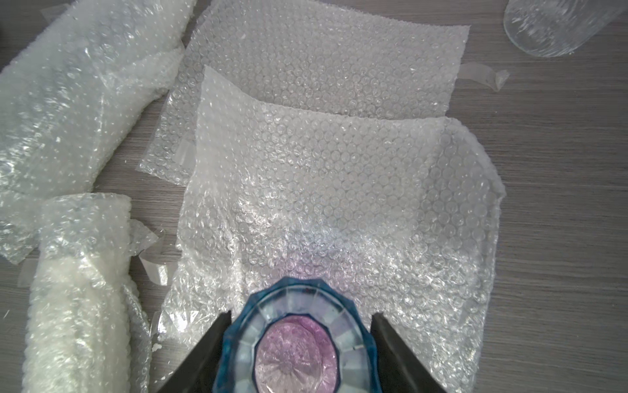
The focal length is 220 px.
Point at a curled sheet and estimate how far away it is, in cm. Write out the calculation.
Location: (360, 202)
Endpoints: (183, 204), (494, 260)
Apparent span = √((494 − 183)² + (260 − 204)²) = 316 px
Real span ≈ 30.2 cm
Distance from the camera = focal length × real span ÷ apparent span = 220 × 30.2 ÷ 316 = 21.0 cm
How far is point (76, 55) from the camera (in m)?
0.198
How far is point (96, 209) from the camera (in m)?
0.201
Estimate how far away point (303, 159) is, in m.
0.233
